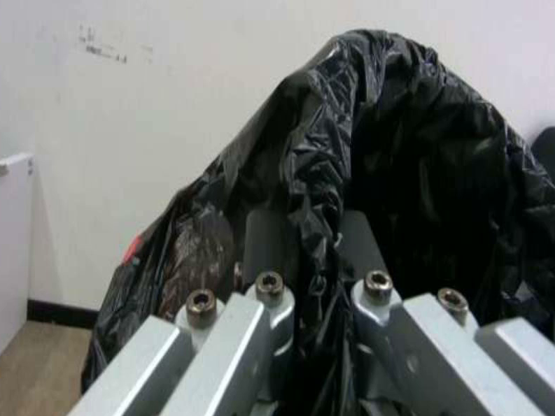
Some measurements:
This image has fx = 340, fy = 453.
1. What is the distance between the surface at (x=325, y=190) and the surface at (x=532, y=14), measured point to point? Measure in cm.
137.3
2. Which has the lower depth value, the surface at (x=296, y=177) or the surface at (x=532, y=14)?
surface at (x=296, y=177)
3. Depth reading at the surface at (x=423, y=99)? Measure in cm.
18.1
